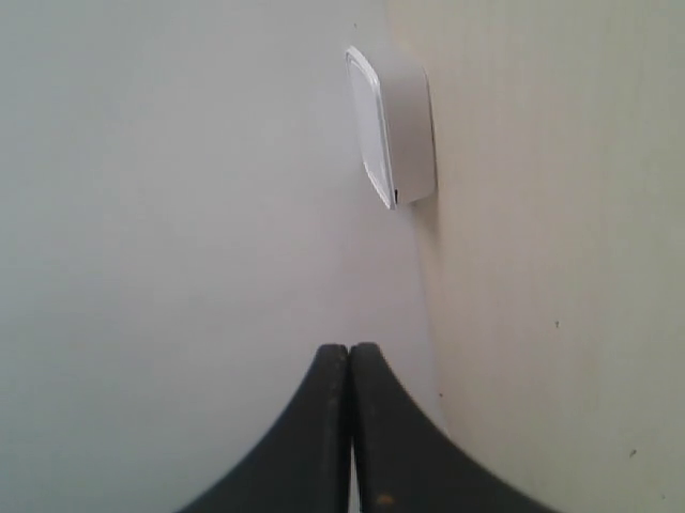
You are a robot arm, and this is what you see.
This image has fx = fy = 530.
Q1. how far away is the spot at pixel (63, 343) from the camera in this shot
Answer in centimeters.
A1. About 76.0 centimeters from the camera.

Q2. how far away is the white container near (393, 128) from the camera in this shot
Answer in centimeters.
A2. About 59.9 centimeters from the camera.

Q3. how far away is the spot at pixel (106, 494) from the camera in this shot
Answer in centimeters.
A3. About 93.3 centimeters from the camera.

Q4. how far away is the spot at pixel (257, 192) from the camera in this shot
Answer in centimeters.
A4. About 73.8 centimeters from the camera.

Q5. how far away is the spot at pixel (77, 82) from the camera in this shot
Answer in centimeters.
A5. About 59.9 centimeters from the camera.

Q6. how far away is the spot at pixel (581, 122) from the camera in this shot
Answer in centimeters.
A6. About 33.0 centimeters from the camera.

